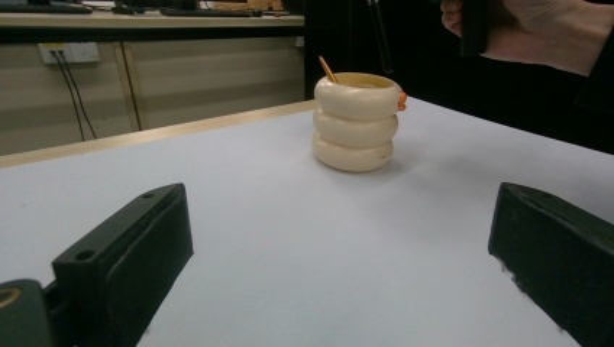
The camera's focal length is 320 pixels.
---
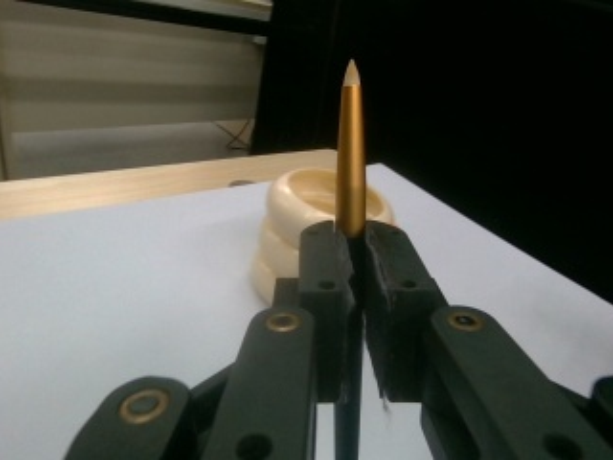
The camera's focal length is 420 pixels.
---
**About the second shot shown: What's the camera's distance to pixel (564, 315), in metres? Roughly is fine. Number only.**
0.44

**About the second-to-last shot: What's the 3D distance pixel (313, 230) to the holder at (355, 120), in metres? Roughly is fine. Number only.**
0.13

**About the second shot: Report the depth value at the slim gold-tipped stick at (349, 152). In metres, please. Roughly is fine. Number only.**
0.09

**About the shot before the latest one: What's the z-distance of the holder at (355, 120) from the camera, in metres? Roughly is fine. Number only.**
0.34

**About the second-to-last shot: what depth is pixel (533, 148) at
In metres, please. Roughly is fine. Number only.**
0.47

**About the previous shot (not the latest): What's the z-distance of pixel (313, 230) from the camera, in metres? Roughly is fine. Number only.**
0.28

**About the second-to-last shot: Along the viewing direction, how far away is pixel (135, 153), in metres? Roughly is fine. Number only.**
0.38

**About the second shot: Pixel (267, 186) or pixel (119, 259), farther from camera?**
pixel (267, 186)

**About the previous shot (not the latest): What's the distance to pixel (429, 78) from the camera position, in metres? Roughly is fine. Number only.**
1.17

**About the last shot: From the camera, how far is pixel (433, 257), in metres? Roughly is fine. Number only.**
0.48

